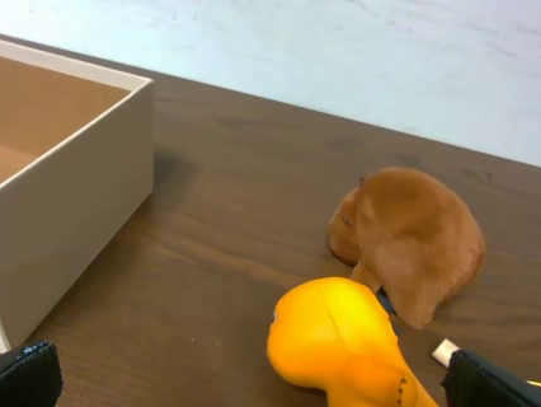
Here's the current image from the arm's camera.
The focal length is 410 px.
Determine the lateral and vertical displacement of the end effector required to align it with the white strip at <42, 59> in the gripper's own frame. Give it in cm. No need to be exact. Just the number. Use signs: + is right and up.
-16, 6
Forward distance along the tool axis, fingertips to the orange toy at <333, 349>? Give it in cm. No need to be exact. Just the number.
9
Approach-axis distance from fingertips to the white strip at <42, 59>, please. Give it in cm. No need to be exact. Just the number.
27
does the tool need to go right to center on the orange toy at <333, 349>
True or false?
true
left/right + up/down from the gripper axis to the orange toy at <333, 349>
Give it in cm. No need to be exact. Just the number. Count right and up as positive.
4, -7
